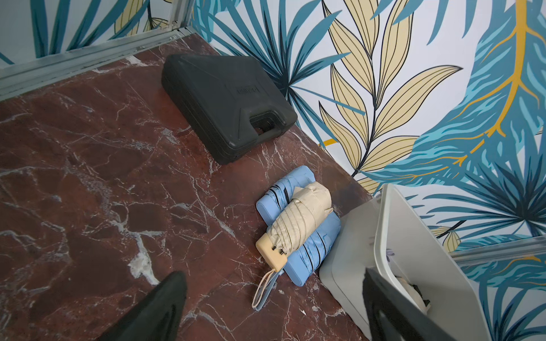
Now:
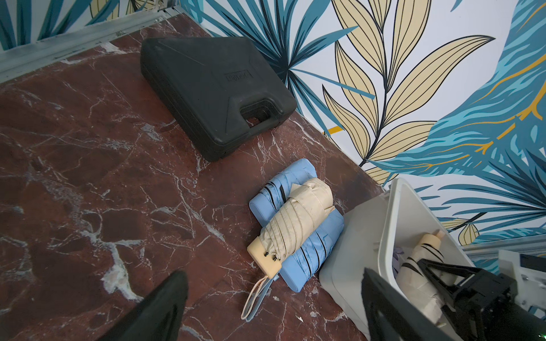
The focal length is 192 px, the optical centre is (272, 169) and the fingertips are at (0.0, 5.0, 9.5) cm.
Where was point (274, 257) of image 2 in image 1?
[281, 251]
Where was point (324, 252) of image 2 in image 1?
[324, 250]
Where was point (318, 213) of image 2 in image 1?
[319, 213]
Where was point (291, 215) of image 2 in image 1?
[295, 213]
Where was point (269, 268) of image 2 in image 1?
[276, 261]
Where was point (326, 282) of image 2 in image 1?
[326, 279]
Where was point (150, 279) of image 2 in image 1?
[170, 267]
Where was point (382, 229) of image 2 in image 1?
[376, 227]
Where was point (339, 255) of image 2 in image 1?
[337, 254]
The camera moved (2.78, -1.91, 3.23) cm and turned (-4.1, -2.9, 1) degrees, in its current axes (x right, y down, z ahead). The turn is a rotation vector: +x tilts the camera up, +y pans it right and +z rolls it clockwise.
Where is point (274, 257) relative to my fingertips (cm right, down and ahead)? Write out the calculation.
Same point in image 1: (281, 251)
Lens distortion: small
Corrected for the turn = (281, 251) rotated by (4.1, 2.9, -1) degrees = (292, 235)
Parallax in y = 235 - 257 = -22 px
Pixels from centre = 235 - 169 = 66 px
Depth = (focal length × move down - pixels from centre × move ahead) / parallax = (192 × (-1.91) - 66 × 3.23) / (-22) = (-366.72 - 213.18) / (-22) = -579.9 / (-22) = 26.4 cm
Right of the camera ≈ 0.2 cm
Down from the camera ≈ 11.4 cm
Offset = (right, down, depth) - fingertips = (0.2, 11.4, 26.4) - (0.0, 5.0, 9.5) = (0.2, 6.4, 16.9) cm
Between the fingers? no
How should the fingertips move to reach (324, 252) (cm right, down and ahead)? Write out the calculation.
Same point in image 1: (324, 250)
Lens distortion: small
Corrected for the turn = (324, 250) rotated by (4.1, 2.9, -1) degrees = (334, 234)
Parallax in y = 234 - 252 = -18 px
Pixels from centre = 234 - 169 = 65 px
Depth = (focal length × move down - pixels from centre × move ahead) / parallax = (192 × (-1.91) - 65 × 3.23) / (-18) = (-366.72 - 209.95) / (-18) = -576.67 / (-18) = 32.0 cm
Right of the camera ≈ 8.7 cm
Down from the camera ≈ 13.1 cm
Offset = (right, down, depth) - fingertips = (8.7, 13.1, 32.0) - (0.0, 5.0, 9.5) = (8.7, 8.1, 22.5) cm
Between the fingers? no
